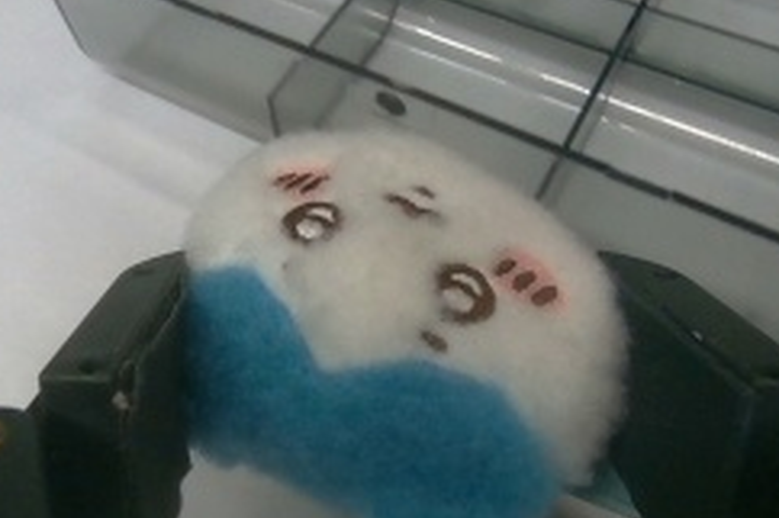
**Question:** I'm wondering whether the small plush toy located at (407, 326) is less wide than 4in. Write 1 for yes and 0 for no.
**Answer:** 1

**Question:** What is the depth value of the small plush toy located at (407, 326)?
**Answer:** 6.8cm

